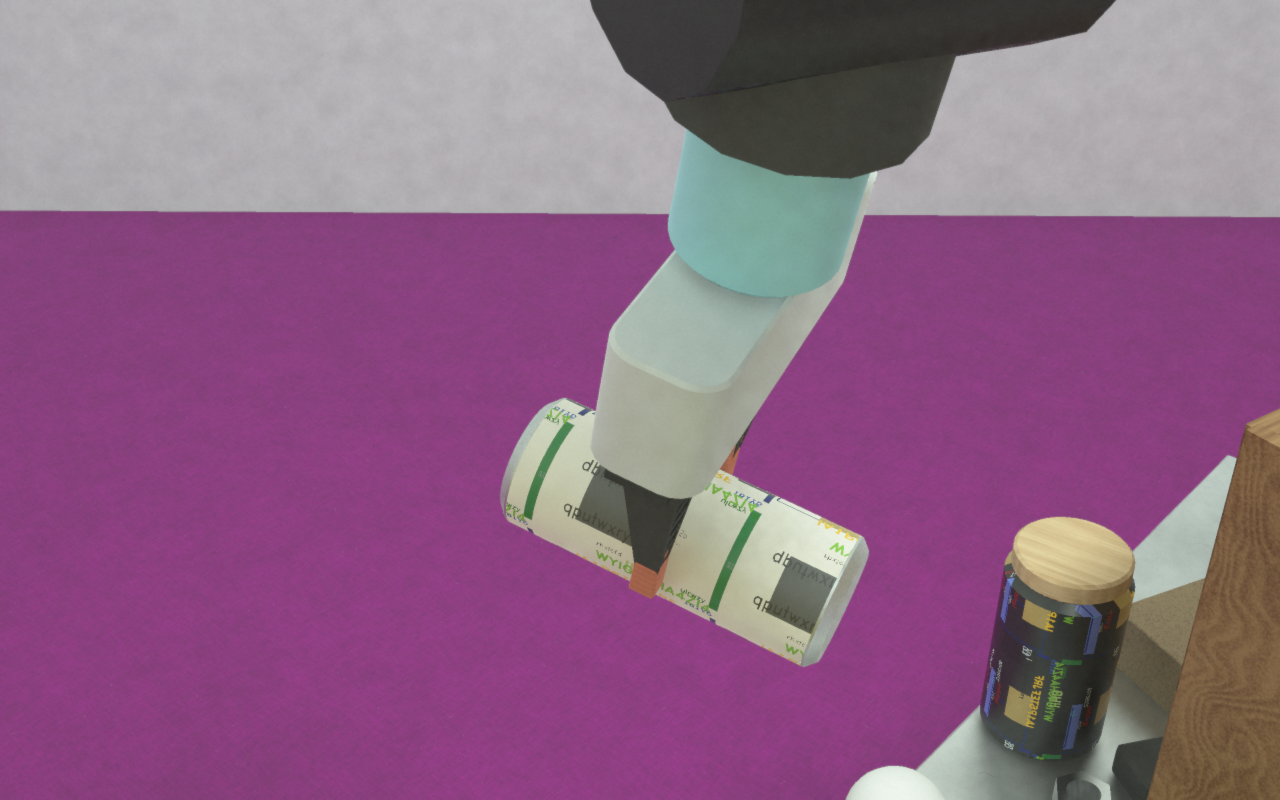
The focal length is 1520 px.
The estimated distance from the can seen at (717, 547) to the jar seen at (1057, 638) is 0.44 m.
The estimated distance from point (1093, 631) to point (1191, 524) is 0.33 m.
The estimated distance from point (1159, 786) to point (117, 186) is 2.98 m.
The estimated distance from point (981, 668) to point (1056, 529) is 1.22 m.
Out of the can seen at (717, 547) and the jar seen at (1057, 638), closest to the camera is the can.
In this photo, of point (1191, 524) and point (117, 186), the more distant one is point (117, 186).
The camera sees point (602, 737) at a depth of 1.99 m.
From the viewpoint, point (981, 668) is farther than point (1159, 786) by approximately 1.32 m.
